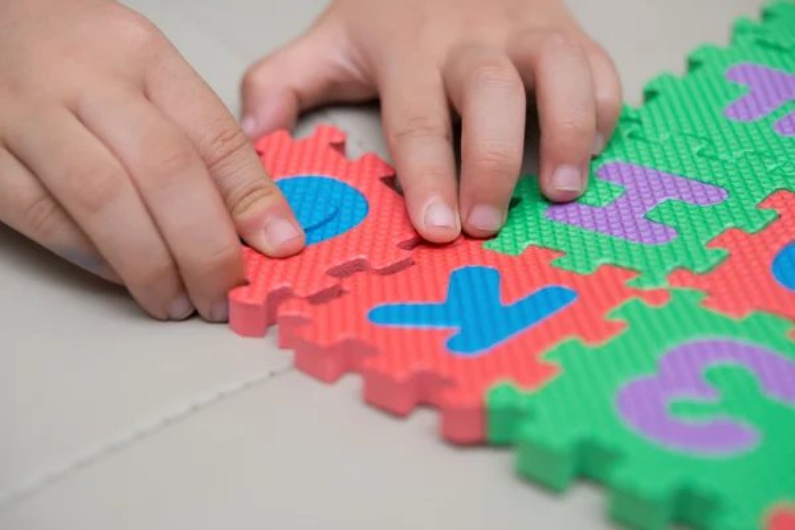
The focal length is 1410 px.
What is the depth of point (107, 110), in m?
0.29
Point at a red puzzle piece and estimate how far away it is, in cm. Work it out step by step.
Pixel: (427, 351)
Edges: (284, 346), (665, 298)
Apparent size = sqrt((665 - 284)^2 + (346 - 298)^2) = 384 px
Physical size: about 7.5 cm
Depth = focal length * physical size / apparent size = 1410 * 7.5 / 384 = 27.5 cm
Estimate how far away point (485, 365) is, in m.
0.27
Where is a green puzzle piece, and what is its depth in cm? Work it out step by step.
Pixel: (667, 212)
Edges: (484, 244), (794, 186)
Apparent size = sqrt((794 - 484)^2 + (244 - 186)^2) = 315 px
Physical size: about 6.9 cm
Depth = focal length * physical size / apparent size = 1410 * 6.9 / 315 = 30.9 cm
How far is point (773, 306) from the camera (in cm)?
27.5
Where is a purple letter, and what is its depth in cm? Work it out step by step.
Pixel: (636, 203)
Edges: (545, 216), (725, 190)
Apparent size = sqrt((725 - 545)^2 + (216 - 190)^2) = 182 px
Physical size: about 4.1 cm
Depth = focal length * physical size / apparent size = 1410 * 4.1 / 182 = 31.8 cm
